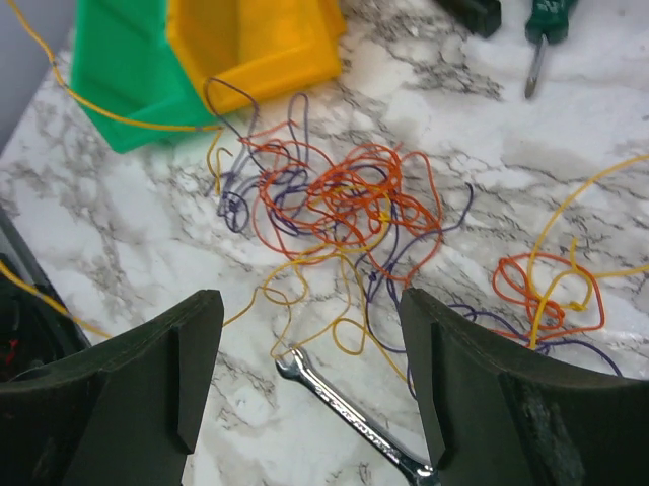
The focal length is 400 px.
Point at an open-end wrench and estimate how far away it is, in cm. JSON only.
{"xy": [298, 370], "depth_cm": 28.9}
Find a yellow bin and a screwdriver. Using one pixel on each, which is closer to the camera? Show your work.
Yellow bin: at (282, 56), depth ≈ 29.6 cm
Screwdriver: at (546, 27), depth ≈ 24.0 cm
Comparison: 24.0 < 29.6
Answer: screwdriver
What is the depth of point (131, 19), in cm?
41.5
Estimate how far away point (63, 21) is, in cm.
56.7
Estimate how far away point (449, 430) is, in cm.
9.2
